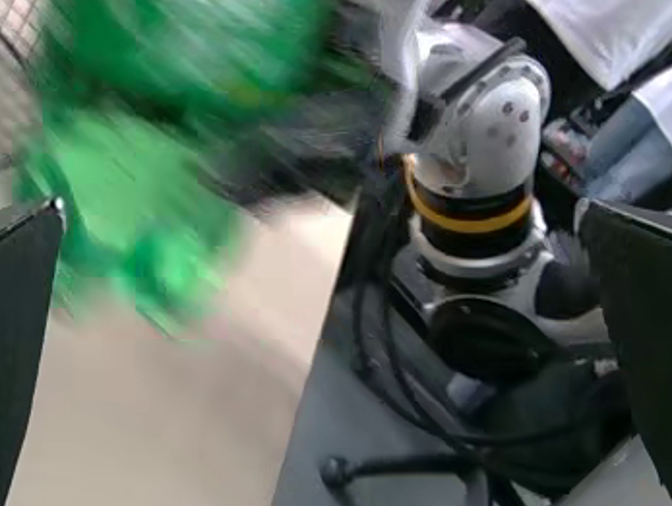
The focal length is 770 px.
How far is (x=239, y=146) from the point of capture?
0.17 metres

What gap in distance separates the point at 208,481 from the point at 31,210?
10.81 inches

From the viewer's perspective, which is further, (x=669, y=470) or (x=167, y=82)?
(x=167, y=82)

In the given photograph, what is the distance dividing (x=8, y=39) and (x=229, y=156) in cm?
34.0

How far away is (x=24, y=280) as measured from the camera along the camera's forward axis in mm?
85

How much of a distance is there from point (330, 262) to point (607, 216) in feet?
1.46

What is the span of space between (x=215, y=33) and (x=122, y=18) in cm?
1.9

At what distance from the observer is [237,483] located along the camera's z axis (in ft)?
1.16

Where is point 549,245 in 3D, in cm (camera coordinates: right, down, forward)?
(11.0, -0.5, 41.4)

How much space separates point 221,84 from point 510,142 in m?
0.22

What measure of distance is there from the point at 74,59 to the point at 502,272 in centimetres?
28.5

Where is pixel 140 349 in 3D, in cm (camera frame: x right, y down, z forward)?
(-9.4, 4.6, 36.4)

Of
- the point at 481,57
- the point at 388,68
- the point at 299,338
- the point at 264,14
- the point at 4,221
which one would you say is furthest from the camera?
the point at 299,338

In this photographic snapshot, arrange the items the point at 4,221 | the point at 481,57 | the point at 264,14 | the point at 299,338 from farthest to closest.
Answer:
the point at 299,338
the point at 481,57
the point at 264,14
the point at 4,221

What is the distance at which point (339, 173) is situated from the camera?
0.19 meters

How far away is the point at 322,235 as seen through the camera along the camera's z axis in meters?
0.56

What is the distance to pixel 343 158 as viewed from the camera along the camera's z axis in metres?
0.18

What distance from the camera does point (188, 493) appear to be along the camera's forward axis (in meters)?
0.33

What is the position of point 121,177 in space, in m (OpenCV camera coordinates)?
(-0.047, -0.016, 0.162)

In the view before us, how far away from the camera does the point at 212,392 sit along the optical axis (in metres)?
0.38

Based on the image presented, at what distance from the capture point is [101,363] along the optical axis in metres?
0.34

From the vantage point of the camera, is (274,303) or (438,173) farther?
(274,303)

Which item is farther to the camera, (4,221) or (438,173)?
(438,173)
